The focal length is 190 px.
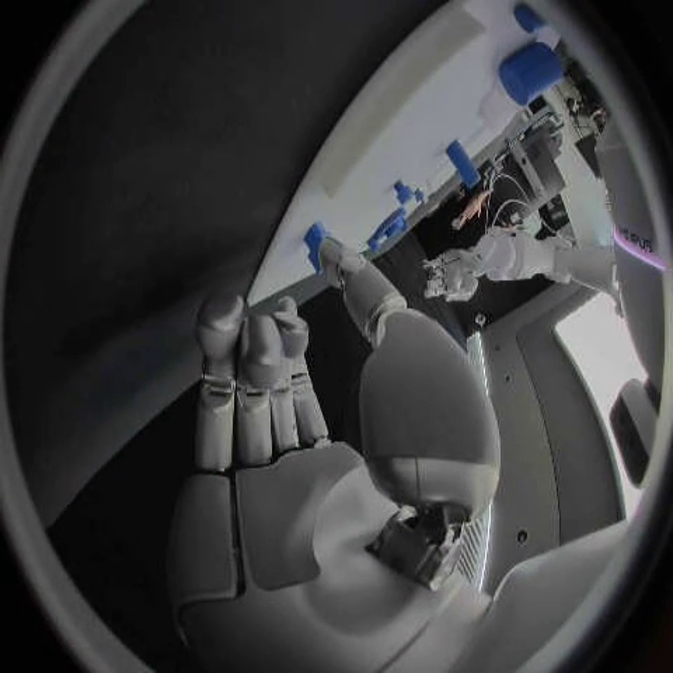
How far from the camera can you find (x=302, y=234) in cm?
13.1

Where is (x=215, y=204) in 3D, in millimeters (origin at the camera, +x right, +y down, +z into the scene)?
(-50, -45, 65)

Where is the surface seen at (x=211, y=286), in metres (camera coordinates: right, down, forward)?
(-0.078, -0.026, 0.107)

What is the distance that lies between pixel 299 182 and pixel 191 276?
0.240 ft

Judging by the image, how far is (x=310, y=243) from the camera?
13.2 cm

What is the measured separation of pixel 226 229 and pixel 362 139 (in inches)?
2.93

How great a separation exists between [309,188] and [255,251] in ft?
0.163

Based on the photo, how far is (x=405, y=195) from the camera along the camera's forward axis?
0.406 ft

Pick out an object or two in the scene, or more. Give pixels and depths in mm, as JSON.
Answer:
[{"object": "peg", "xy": [314, 243], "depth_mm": 129}]

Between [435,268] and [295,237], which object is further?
[435,268]

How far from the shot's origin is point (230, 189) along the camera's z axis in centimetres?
6.5

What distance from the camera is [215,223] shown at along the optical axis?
0.073m

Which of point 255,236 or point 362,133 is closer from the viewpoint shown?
point 362,133

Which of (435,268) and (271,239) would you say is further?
(435,268)

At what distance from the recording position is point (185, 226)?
2.39 inches

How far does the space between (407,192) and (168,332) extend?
0.192m

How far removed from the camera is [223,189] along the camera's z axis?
6.2 cm

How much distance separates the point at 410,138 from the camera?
0.078m
